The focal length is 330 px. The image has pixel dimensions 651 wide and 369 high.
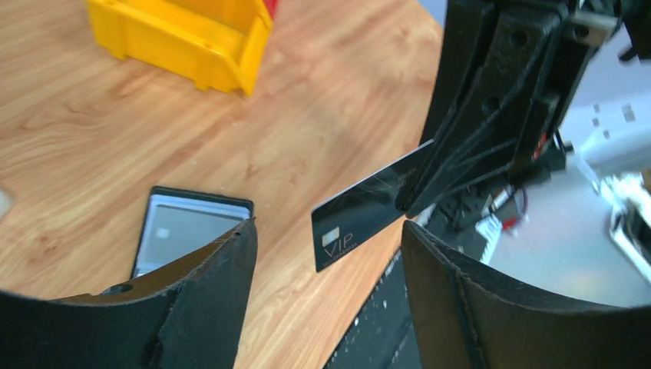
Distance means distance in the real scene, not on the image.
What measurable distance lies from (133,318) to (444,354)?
0.259 ft

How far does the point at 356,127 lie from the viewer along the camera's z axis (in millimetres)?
474

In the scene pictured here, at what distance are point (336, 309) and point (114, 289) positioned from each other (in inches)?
12.87

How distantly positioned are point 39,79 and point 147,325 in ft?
1.273

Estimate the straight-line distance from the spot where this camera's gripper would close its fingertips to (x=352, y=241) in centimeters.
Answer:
4.0

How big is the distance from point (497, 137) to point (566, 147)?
0.276 m

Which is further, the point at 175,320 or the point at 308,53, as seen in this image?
the point at 308,53

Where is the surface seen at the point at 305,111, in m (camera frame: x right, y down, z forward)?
(-0.034, -0.102, 0.445)

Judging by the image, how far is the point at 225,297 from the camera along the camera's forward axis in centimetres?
10.2

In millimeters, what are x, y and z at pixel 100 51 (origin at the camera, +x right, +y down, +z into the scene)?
(-251, -148, 355)

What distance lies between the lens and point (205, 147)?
1.217ft

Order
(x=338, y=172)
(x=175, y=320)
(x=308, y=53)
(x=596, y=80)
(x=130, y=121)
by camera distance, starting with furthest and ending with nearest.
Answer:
(x=596, y=80) → (x=308, y=53) → (x=338, y=172) → (x=130, y=121) → (x=175, y=320)

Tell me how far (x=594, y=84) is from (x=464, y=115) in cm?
61.1

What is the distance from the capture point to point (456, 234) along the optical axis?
0.481 meters

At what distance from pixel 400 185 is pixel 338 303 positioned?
0.231m

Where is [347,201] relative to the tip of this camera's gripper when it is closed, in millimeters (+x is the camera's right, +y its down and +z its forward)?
(10, -11, 23)

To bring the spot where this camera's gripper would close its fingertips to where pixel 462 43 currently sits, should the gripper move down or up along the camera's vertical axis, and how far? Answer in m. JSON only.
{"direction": "up", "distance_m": 0.091}

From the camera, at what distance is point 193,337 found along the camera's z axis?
0.261ft

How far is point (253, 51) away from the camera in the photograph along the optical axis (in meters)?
0.392

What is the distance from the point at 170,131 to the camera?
360 millimetres

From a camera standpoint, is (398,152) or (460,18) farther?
(398,152)

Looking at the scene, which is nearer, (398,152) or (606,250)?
(398,152)

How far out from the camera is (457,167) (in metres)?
0.200

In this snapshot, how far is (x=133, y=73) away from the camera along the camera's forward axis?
363 millimetres

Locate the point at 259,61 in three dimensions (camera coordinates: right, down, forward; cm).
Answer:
(-8.8, -15.4, 40.2)

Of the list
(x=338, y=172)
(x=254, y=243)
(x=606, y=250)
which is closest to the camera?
(x=254, y=243)

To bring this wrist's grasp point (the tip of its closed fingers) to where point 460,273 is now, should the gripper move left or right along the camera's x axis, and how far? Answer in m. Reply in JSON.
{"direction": "right", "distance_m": 0.036}
